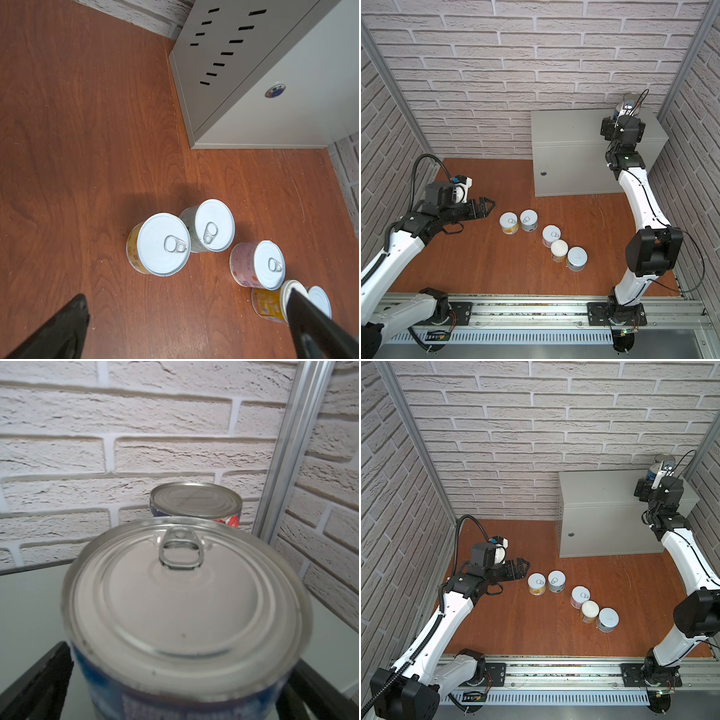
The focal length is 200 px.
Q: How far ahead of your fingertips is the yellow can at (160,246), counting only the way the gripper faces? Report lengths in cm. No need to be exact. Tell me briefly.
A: The approach depth from the fingertips to the yellow can at (160,246) is about 14 cm.
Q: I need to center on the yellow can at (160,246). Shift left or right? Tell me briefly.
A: With respect to the fingers, the yellow can at (160,246) is located on the left.
